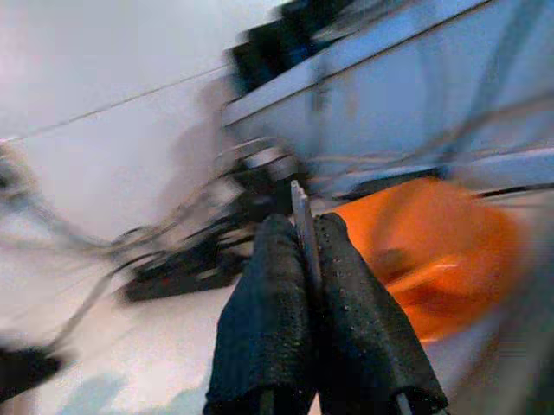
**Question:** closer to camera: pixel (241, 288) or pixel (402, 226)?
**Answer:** pixel (241, 288)

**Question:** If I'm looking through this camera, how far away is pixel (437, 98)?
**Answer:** 16 inches

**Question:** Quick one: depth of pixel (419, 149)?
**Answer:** 18 inches

